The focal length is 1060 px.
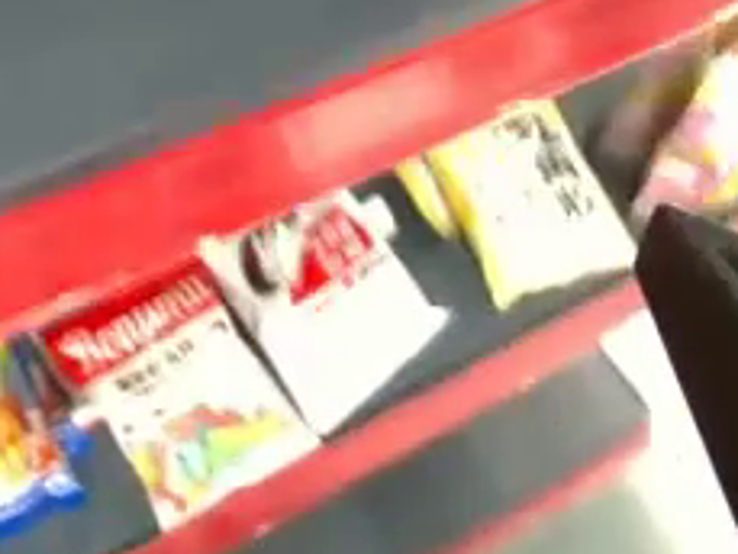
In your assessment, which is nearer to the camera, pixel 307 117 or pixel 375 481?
pixel 307 117

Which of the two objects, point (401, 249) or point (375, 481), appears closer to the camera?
point (401, 249)

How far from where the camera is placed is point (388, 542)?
1.137 m

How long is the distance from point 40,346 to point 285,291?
176 mm

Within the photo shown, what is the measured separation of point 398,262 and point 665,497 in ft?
2.279

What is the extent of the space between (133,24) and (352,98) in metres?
0.080

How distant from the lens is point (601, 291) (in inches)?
34.39

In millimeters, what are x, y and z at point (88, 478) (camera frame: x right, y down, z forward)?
(-182, 133, 674)

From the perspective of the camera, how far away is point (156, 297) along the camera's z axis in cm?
71.7

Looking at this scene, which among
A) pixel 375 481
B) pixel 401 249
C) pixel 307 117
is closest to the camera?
pixel 307 117

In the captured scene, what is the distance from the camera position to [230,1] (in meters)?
0.372

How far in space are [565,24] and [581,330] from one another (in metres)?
0.491

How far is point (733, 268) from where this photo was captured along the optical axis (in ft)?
0.408

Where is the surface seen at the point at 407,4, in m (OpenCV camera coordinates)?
(0.013, -0.097, 0.387)

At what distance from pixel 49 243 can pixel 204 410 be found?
0.401m

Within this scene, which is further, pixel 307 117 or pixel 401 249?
pixel 401 249

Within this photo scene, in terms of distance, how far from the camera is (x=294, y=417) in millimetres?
738

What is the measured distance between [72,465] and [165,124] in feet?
1.323

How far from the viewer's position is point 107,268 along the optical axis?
33.6cm

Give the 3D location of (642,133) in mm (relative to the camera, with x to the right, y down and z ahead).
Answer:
(209, -111, 876)

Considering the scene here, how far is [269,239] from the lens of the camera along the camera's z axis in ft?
2.488

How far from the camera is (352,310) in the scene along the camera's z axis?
0.772 meters

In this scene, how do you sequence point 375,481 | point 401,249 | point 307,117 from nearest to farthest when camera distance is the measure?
1. point 307,117
2. point 401,249
3. point 375,481
